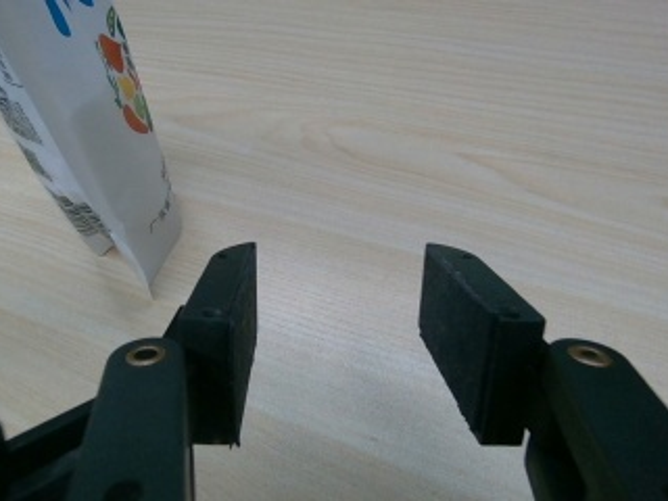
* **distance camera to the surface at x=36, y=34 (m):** 0.103
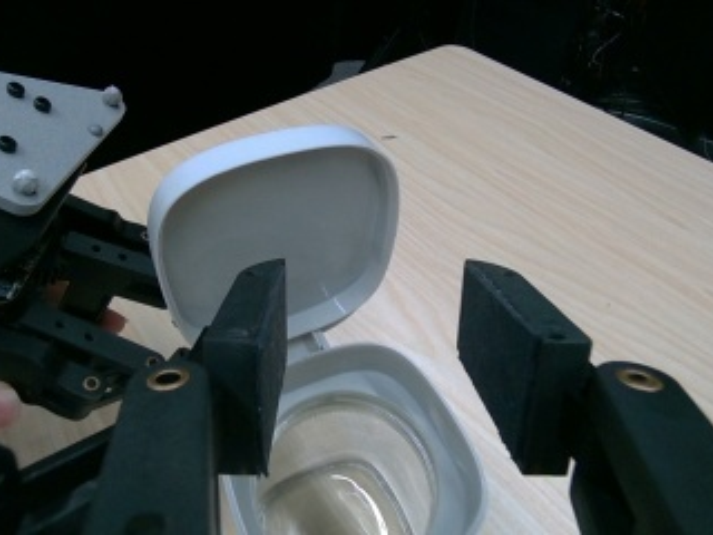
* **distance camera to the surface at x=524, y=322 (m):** 0.079
